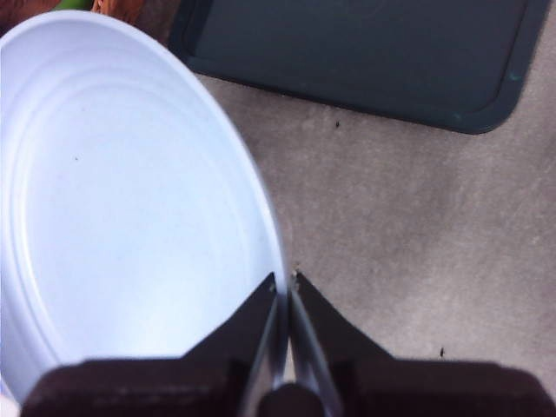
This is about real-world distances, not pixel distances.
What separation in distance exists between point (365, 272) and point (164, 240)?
0.146 meters

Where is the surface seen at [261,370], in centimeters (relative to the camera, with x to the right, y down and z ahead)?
(-0.5, 3.7, 8.9)

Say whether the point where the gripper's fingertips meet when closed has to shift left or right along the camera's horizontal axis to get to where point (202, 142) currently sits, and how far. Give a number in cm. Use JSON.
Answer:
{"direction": "left", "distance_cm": 3.1}

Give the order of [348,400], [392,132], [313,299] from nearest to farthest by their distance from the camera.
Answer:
[348,400] < [313,299] < [392,132]

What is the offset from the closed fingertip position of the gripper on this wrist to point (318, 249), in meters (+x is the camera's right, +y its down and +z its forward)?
(0.024, 0.004, 0.144)

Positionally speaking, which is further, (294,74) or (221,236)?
(294,74)

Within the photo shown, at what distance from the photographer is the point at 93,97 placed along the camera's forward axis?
16.6 centimetres

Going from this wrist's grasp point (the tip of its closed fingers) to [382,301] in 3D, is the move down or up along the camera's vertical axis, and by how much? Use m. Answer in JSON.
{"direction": "down", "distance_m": 0.036}

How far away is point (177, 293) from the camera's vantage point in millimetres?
171

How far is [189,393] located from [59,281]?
0.177m

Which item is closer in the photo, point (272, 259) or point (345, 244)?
point (272, 259)

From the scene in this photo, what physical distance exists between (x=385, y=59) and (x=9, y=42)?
0.223m

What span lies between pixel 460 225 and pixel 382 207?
5.0cm

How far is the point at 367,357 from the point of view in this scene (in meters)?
0.080

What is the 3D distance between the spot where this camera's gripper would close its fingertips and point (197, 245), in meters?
0.048

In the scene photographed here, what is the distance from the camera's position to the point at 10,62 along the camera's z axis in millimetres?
162

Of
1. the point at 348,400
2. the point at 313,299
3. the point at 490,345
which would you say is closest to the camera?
the point at 348,400

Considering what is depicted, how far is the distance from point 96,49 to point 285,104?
166mm

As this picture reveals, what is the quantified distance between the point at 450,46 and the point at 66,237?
0.263 meters

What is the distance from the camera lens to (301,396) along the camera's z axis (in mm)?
69

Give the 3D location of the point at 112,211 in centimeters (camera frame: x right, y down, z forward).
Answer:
(-7.9, 0.2, 18.0)

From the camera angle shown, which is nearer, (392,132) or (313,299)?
(313,299)

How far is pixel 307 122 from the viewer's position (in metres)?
0.293

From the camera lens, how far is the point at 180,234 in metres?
0.167

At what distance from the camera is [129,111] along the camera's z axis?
0.530 ft

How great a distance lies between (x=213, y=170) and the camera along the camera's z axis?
153mm

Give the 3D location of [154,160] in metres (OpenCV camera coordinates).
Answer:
(-0.055, -0.020, 0.164)
